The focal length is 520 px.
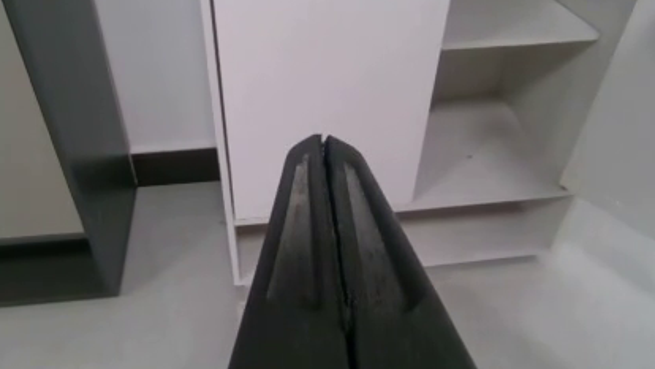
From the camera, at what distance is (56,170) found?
60.8 cm

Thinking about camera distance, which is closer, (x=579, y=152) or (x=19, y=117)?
(x=19, y=117)

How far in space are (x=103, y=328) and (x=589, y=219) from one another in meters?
0.828

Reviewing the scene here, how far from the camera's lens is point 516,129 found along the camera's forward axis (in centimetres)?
89.1

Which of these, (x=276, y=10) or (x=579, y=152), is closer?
(x=276, y=10)

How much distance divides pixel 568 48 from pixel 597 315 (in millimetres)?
401

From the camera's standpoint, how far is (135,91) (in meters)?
0.859

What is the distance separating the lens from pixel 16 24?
49.3cm

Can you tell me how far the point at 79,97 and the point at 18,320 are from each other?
1.153ft

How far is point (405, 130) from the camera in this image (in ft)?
2.180

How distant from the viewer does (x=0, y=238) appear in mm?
654

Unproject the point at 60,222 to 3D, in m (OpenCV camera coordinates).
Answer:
(-0.357, 0.051, 0.661)

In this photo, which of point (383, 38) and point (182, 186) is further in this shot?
point (182, 186)

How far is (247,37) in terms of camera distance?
544 millimetres

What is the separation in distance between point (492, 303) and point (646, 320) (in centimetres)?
22.4

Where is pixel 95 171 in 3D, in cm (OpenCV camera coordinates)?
(-33.6, -1.8, 72.0)

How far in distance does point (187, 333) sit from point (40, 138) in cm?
34.2

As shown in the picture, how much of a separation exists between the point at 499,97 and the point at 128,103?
2.144 feet

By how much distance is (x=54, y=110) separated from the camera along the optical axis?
57.3 cm

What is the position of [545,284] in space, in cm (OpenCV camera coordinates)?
(34.3, 15.8, 85.3)

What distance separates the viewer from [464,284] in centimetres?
84.5
